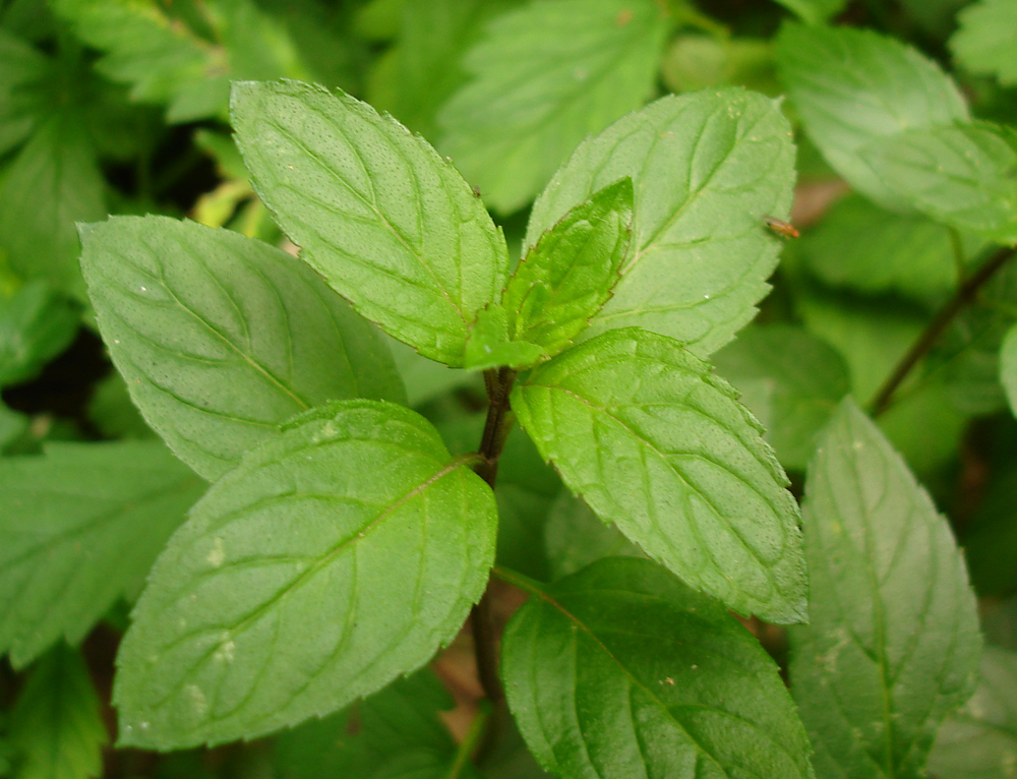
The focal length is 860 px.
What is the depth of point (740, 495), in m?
0.110
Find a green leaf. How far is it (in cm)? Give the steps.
Pixel: (306, 581)
Opposite edges: (120, 730), (462, 459)
Size in the image = sqrt((462 - 120)**2 + (730 - 459)**2) = 436 px
Physical size ~ 5.3 cm
Depth = focal length * physical size / size in the image = 860 * 5.3 / 436 = 10.5 cm
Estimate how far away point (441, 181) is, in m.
0.121
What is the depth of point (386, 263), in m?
0.118
